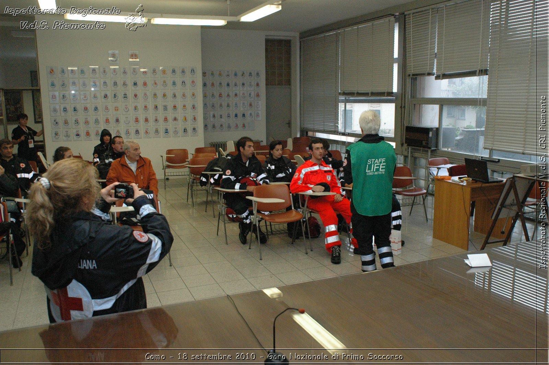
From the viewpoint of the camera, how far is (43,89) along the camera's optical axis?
9273 mm

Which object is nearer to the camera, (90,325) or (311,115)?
(90,325)

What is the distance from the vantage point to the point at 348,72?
999cm

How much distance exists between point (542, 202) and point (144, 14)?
252 inches

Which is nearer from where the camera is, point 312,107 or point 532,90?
point 532,90

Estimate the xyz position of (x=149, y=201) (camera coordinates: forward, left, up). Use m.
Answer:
(1.98, 0.58, -0.09)

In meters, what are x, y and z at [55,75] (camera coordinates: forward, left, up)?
(9.34, 4.75, 2.32)

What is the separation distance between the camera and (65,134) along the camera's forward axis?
9539 mm

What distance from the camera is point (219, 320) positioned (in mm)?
1672

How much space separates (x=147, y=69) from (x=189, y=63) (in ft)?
3.23

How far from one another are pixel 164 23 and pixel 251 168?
3.81m

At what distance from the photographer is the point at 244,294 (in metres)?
1.88

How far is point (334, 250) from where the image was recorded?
4852mm

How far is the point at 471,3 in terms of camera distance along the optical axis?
266 inches

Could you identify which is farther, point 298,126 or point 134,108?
point 298,126

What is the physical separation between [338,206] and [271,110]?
25.0 ft

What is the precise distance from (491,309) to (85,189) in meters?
1.69

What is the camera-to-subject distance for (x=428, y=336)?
5.09 feet

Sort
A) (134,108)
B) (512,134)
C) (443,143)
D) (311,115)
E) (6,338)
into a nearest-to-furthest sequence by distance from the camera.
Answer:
(6,338) → (512,134) → (443,143) → (134,108) → (311,115)

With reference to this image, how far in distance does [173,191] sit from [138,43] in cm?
361

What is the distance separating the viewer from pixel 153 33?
9961 millimetres

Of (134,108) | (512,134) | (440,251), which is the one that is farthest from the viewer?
(134,108)

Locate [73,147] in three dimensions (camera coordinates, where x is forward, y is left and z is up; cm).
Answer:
(964, 451, 79)
